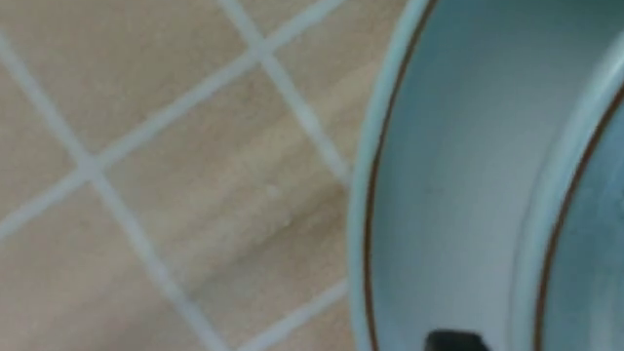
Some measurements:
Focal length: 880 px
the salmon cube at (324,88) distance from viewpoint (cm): Salmon cube not visible.
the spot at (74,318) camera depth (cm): 17.4
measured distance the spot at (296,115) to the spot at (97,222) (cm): 4.4
